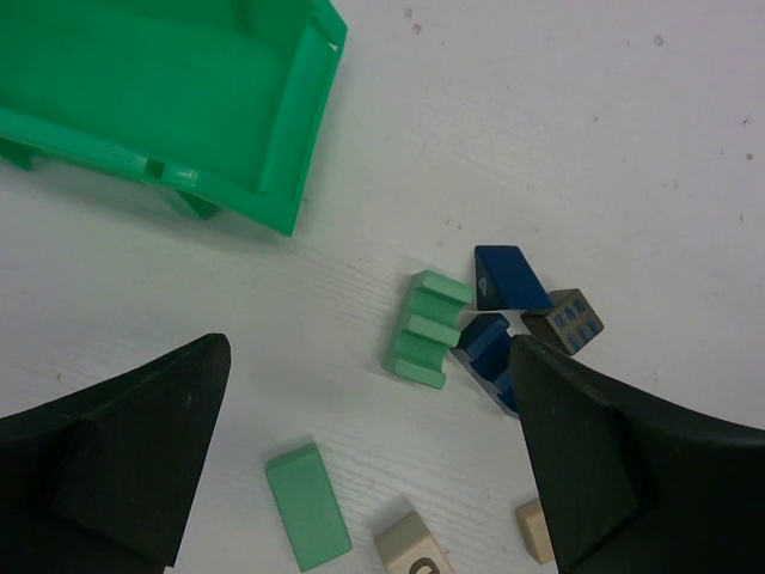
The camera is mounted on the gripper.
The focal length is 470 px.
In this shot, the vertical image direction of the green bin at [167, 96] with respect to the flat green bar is up.
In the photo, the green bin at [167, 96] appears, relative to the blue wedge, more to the left.
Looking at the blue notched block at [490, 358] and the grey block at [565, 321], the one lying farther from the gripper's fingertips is the grey block.
